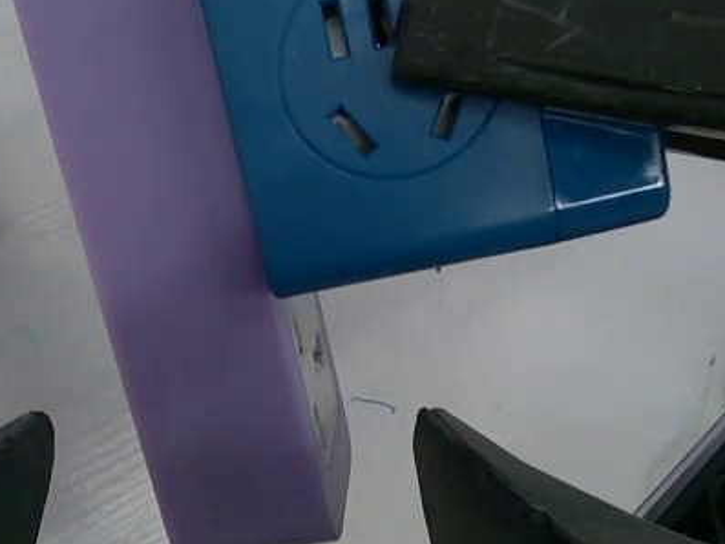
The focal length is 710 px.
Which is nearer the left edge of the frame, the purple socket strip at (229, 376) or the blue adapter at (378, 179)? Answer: the purple socket strip
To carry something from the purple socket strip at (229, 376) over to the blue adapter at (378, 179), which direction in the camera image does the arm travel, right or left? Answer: right
